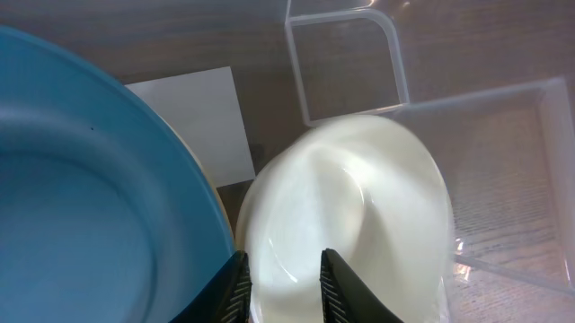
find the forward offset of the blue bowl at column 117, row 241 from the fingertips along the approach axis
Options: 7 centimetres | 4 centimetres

4 centimetres

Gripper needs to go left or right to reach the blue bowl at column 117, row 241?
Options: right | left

left

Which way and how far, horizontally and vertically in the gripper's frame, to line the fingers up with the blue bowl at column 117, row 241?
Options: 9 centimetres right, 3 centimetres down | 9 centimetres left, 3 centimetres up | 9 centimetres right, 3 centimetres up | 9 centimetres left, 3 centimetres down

9 centimetres left, 3 centimetres down

